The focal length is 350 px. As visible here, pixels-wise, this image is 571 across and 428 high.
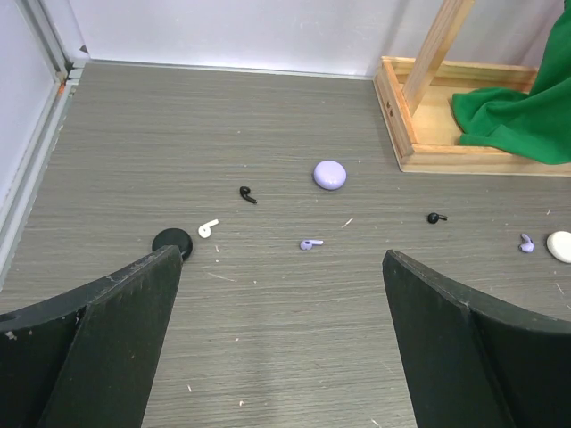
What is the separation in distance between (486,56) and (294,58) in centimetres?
38.9

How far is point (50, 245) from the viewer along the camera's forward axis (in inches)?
16.85

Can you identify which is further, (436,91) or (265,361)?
(436,91)

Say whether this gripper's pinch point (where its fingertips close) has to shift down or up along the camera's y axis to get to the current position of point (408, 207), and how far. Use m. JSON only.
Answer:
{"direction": "up", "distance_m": 0.029}

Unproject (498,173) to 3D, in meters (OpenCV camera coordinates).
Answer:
(0.361, -0.071, 0.587)

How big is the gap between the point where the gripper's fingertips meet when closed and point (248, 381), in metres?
0.283

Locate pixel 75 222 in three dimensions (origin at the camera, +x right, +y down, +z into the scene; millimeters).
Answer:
(-272, 9, 448)

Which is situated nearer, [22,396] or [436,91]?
[22,396]

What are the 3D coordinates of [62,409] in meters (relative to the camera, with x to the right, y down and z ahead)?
(-0.047, 0.041, 0.073)

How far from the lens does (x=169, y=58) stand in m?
0.648

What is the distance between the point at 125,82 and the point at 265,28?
26.2cm

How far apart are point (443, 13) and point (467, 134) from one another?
0.204 meters

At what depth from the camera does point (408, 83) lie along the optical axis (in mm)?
570

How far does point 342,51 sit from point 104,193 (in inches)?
19.41

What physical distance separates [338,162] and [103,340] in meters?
0.503

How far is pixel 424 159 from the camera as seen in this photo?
540mm

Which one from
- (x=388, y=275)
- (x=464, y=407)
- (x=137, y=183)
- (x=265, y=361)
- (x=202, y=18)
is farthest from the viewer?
(x=202, y=18)

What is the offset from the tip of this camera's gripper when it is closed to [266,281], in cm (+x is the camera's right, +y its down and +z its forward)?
(-2.2, 6.6, 29.0)

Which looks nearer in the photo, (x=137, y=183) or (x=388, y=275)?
(x=388, y=275)

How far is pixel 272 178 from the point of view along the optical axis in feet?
1.725

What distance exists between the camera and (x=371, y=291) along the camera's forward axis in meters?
0.450

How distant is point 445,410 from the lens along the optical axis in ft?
0.304

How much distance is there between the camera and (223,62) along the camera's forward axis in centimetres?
66.4

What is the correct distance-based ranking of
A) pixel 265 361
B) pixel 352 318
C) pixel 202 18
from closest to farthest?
pixel 265 361 < pixel 352 318 < pixel 202 18

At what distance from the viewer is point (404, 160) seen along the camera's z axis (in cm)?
55.4

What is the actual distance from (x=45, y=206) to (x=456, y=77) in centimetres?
73.3

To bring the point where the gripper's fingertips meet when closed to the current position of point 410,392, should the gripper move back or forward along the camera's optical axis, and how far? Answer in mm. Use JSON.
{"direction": "back", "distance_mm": 32}
